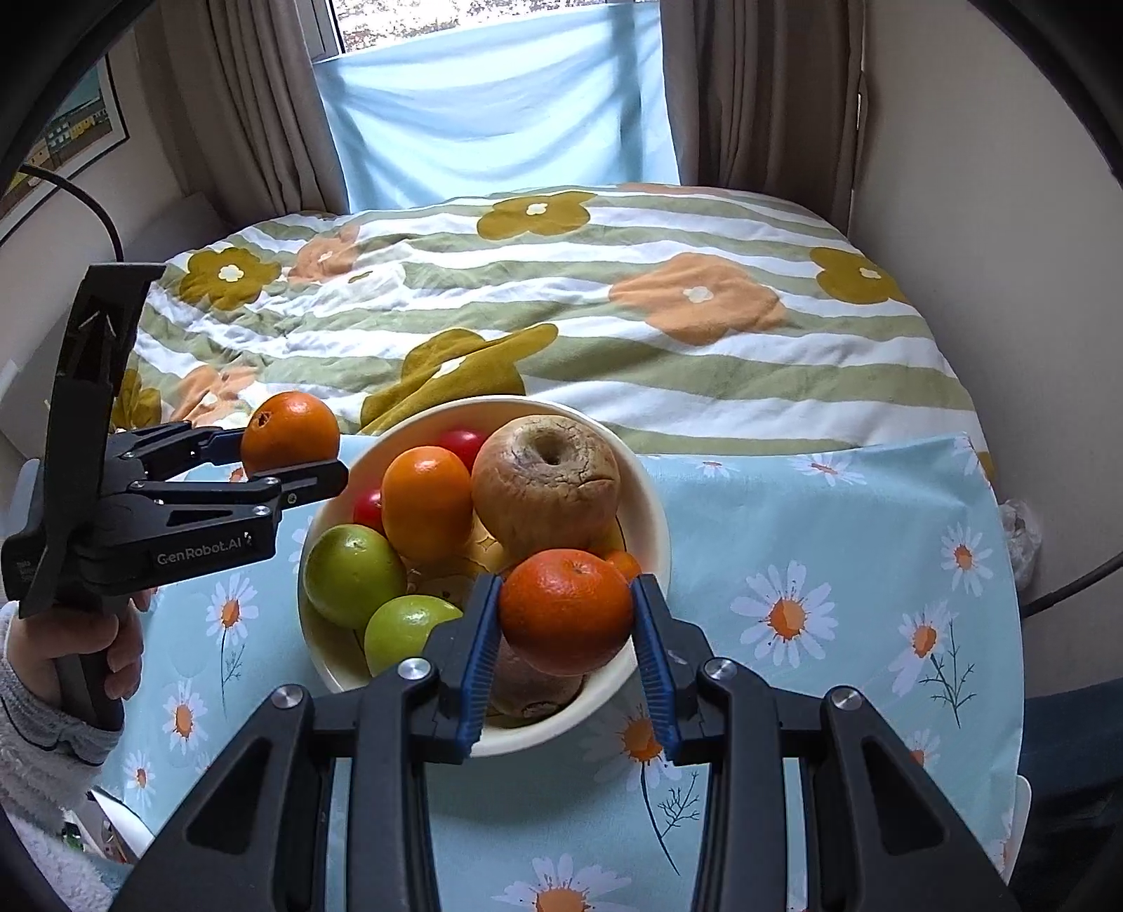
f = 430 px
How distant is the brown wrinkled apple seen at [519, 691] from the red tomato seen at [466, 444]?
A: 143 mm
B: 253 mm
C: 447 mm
A
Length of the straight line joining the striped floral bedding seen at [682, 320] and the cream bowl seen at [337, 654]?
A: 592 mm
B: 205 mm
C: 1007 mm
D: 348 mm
A
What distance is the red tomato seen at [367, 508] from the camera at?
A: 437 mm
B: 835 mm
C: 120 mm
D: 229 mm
D
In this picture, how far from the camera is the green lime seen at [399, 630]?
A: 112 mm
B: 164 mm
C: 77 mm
B
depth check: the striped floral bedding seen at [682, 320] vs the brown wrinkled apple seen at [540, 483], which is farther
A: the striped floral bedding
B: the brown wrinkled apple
A
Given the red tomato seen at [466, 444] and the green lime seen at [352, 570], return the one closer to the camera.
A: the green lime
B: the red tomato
A
